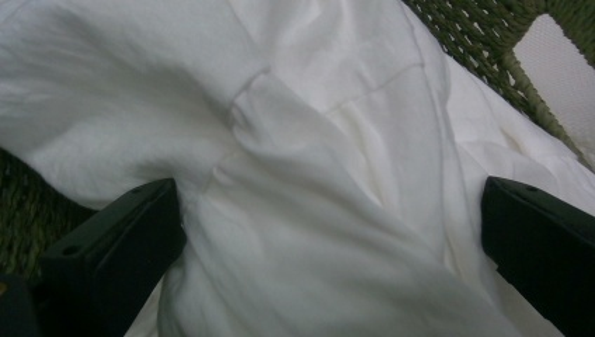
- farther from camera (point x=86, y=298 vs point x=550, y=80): Point x=550, y=80.
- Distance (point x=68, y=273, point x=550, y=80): 0.323 m.
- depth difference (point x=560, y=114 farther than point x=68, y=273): 0.174 m.
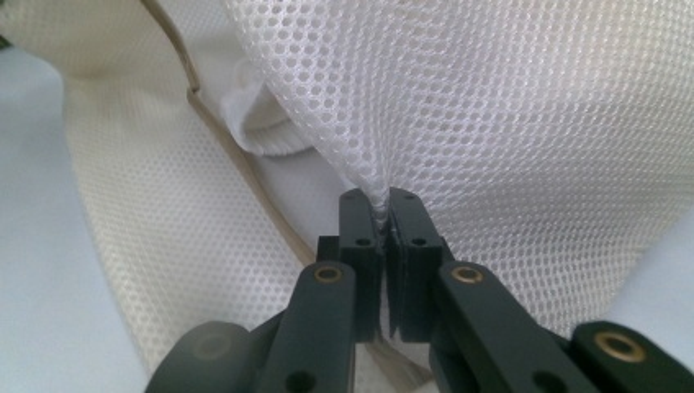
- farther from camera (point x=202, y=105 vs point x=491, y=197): Point x=202, y=105.
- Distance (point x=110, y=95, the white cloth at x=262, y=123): 0.115 m.
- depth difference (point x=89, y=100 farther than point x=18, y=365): 0.086 m.
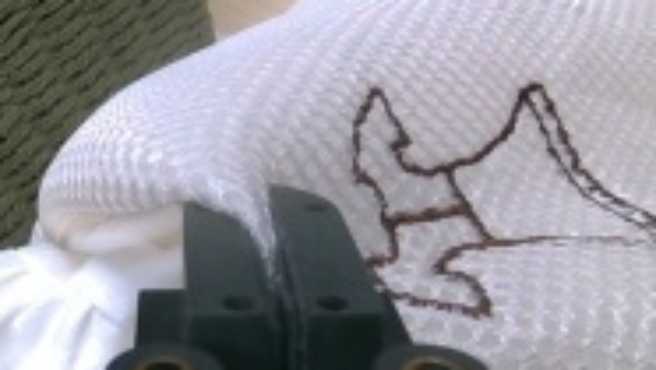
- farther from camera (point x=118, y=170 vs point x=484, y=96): Point x=484, y=96.
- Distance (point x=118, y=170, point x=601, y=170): 0.087 m.
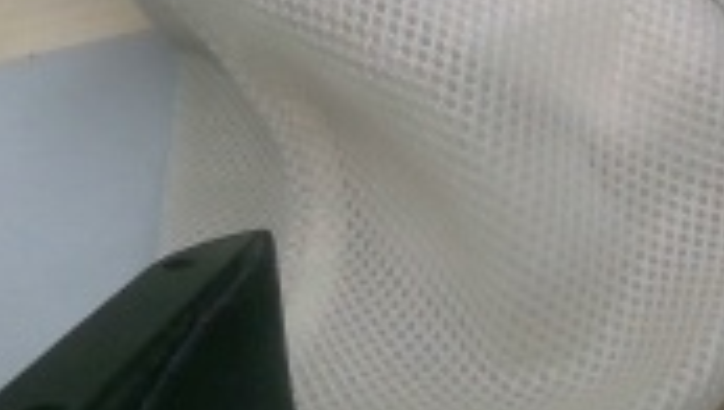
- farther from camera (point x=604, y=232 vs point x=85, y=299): Point x=85, y=299.
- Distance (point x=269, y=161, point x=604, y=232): 0.144 m.
